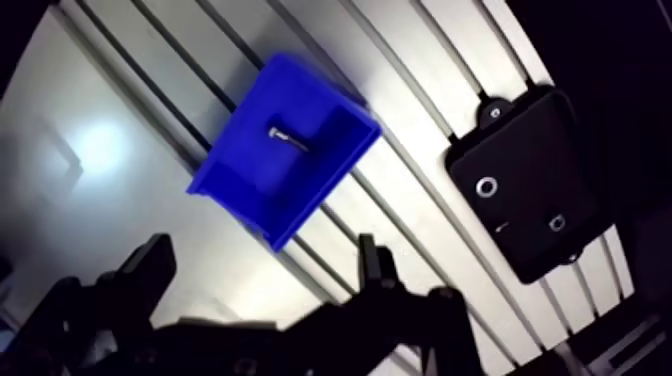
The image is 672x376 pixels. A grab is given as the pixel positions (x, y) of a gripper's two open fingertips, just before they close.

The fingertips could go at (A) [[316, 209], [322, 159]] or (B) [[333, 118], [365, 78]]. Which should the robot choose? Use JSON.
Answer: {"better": "B", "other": "slips"}

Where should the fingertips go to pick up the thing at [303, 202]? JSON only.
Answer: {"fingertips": [[297, 168], [341, 201]]}

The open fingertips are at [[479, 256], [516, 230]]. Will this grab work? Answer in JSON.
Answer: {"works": true}

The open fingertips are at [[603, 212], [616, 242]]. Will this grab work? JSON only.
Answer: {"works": false, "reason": "off_balance"}

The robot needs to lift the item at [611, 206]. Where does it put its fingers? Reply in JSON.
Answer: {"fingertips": [[581, 159], [599, 145]]}

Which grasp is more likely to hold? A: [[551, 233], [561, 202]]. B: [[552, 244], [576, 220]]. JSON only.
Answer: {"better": "A", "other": "misses"}

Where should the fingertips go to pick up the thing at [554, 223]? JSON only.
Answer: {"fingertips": [[539, 230], [564, 205]]}

